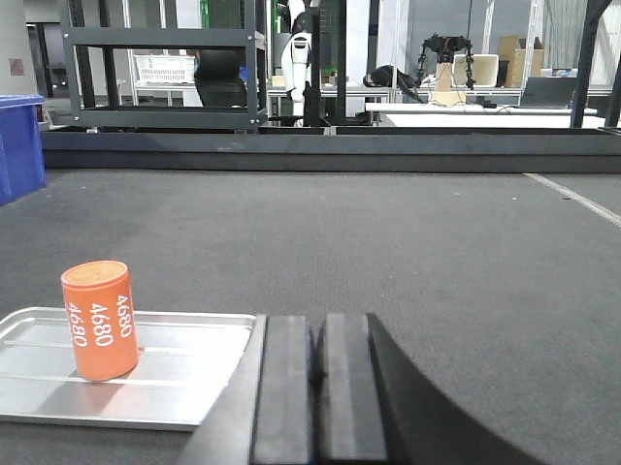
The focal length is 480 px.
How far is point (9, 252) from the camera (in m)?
0.606
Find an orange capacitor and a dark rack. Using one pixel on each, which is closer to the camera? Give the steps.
Orange capacitor: pixel (100, 319), depth ≈ 36.2 cm
Dark rack: pixel (165, 37), depth ≈ 161.2 cm
Comparison: 36.2 < 161.2
Closer: orange capacitor
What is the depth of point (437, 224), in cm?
73.1
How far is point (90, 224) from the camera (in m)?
0.717
